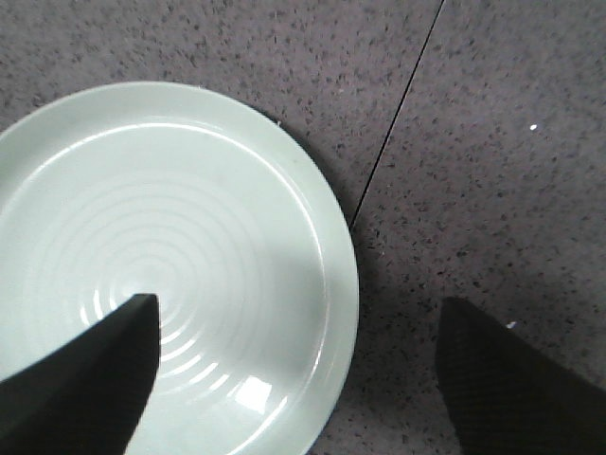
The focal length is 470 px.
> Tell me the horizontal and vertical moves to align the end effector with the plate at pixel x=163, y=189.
6.6 centimeters left, 0.1 centimeters up
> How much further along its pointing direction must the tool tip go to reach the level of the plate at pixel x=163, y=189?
about 11.4 centimeters
